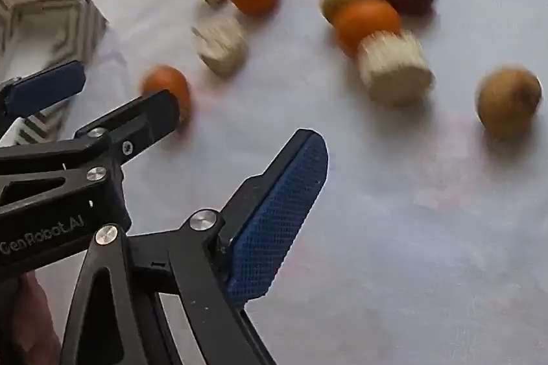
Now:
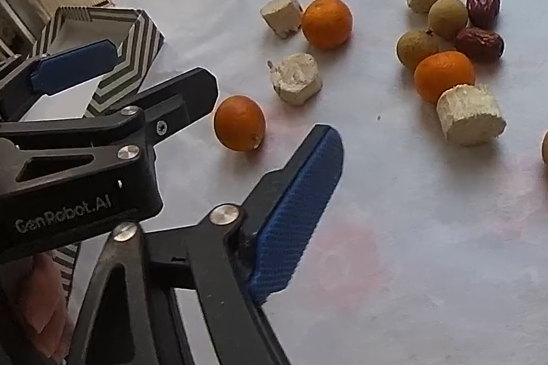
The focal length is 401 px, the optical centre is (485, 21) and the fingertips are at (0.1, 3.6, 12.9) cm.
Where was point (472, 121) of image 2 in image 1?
[395, 75]
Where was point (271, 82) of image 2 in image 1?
[197, 50]
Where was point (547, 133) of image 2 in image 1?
[480, 83]
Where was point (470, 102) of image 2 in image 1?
[391, 52]
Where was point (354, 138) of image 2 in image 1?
[281, 104]
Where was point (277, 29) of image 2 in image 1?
out of view
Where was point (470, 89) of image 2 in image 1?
[391, 38]
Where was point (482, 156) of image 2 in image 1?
[411, 115]
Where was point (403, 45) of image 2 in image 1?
[327, 0]
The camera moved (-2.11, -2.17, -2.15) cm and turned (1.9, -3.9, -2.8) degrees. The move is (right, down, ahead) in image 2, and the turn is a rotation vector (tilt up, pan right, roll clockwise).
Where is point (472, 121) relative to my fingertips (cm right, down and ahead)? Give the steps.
Match in image 1: (395, 75)
Lens distortion: small
With the camera's turn undone = (395, 75) rotated by (-1.9, 3.9, 2.8) degrees = (420, 84)
Parallax in x = 420 − 472 = -52 px
Pixels from centre = 420 − 485 = -65 px
Depth = (focal length × move right − pixels from centre × move ahead) / parallax = (401 × (-2.11) − (-65) × (-2.15)) / (-52) = (-846.11 − 139.75) / (-52) = -985.86 / (-52) = 19.0 cm
Right of the camera = (x − centre x) × depth / focal length = (472 − 485) × 19.0 / 401 = -0.6 cm
Down from the camera = (y − centre y) × depth / focal length = (121 − 21) × 19.0 / 401 = 4.7 cm
Offset = (right, down, depth) − fingertips = (-0.6, 4.7, 19.0) − (0.1, 3.6, 12.9) = (-0.7, 1.1, 6.1) cm
Would closing now pinch that exact spot? no
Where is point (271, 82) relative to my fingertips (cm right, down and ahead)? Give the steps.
Match in image 1: (197, 50)
Lens distortion: too large to triangulate
Depth by eye ≈ 21.2 cm
Right of the camera ≈ -12.7 cm
Down from the camera ≈ 3.6 cm
Offset = (right, down, depth) − fingertips = (-12.7, 3.6, 21.2) − (0.1, 3.6, 12.9) = (-12.8, 0.0, 8.3) cm
Would closing now pinch that exact spot? no
